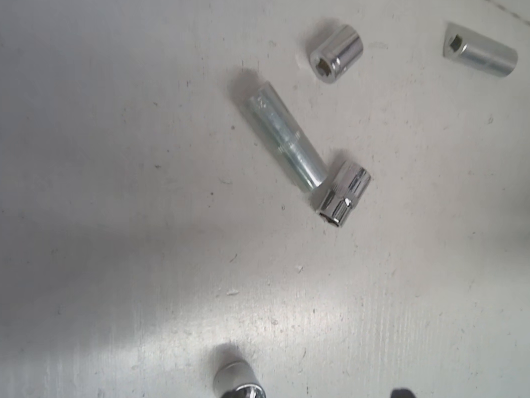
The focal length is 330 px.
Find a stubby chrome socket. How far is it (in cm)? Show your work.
Pixel: (350, 182)
Edge pixels: (327, 221), (360, 166)
Apparent size = √((360 − 327)² + (221 − 166)²) = 64 px
True size ≈ 3.4 cm
Distance = focal length × true size ÷ apparent size = 330 × 3.4 ÷ 64 = 17.5 cm
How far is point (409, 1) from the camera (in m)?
0.194
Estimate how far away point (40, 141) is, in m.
0.124
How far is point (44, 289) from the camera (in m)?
0.130
